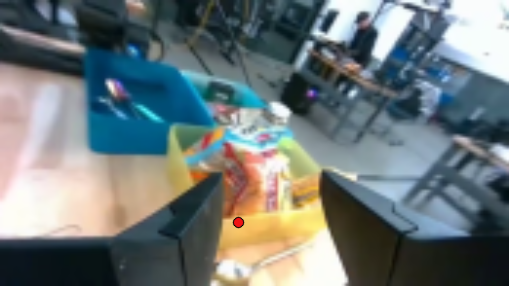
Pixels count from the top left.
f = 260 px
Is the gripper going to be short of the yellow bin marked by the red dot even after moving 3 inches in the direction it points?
Yes

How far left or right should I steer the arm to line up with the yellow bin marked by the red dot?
1.1 inches left

